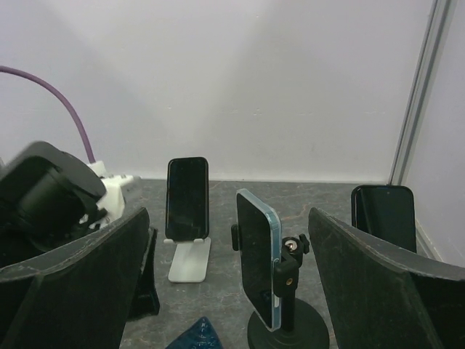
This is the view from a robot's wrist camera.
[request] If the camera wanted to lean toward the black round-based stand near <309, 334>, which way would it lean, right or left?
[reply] right
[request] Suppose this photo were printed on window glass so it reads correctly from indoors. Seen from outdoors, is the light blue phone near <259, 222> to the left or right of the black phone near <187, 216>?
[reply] left
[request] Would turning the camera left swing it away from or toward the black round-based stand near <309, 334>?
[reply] away from
